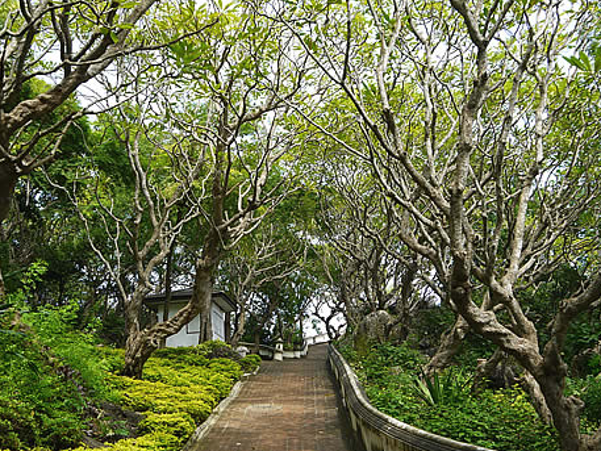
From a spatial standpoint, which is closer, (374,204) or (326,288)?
(374,204)

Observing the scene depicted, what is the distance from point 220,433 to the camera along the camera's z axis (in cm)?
1140

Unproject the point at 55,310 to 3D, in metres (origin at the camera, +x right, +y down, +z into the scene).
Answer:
(-3.06, 1.07, 7.48)

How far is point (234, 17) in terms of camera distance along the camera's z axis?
39.7 feet

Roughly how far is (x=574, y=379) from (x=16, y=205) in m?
16.9

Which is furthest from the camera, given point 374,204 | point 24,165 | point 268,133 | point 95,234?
point 95,234

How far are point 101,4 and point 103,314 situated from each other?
1041 inches

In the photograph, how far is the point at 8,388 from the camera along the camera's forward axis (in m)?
6.37

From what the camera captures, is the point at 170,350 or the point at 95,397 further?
the point at 170,350

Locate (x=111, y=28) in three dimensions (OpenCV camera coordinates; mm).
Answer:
(-1892, -1962, 6120)

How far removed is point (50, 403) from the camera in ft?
23.5

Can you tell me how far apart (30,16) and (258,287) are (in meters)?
28.2

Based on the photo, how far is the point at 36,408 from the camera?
22.5 ft

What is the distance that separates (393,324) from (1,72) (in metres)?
15.8

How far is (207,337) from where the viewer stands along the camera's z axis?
26.4 meters

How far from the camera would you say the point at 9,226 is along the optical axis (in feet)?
68.7

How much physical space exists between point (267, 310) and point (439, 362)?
25.4 meters

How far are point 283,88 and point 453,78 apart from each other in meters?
3.94

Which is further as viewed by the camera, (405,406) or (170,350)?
(170,350)

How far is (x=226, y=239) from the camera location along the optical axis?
1493 cm

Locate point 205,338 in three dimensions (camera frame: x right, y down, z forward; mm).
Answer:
(-4069, 4865, 25571)

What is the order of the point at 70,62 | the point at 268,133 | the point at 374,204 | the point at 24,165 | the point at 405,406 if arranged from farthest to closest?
the point at 374,204
the point at 268,133
the point at 405,406
the point at 24,165
the point at 70,62

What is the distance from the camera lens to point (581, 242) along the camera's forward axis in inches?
583
